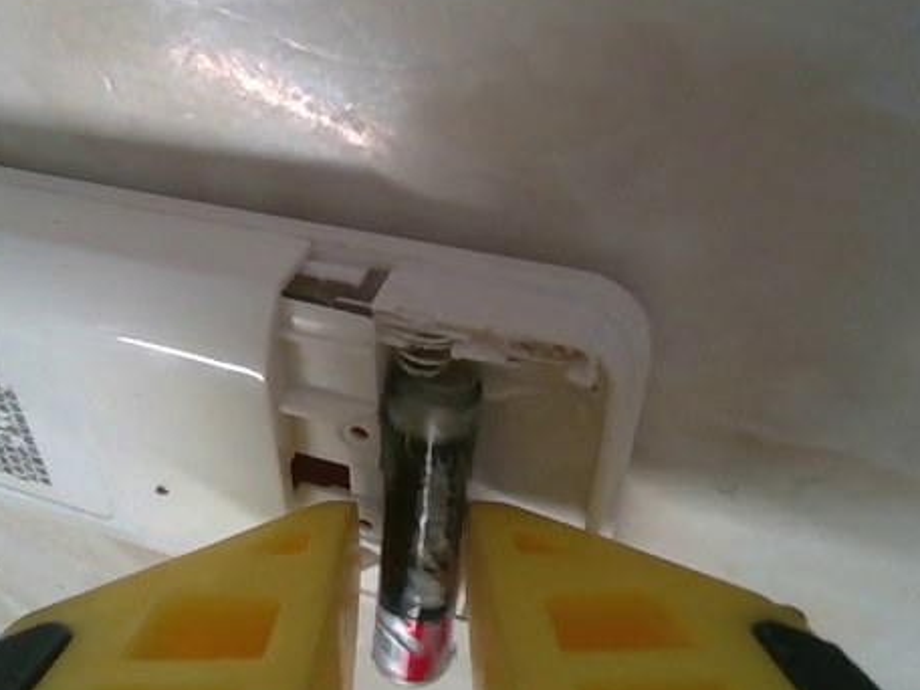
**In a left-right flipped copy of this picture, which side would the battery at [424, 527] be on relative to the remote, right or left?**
left

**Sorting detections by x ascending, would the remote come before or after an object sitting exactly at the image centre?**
before

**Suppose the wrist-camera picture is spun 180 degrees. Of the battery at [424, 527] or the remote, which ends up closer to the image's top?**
the battery

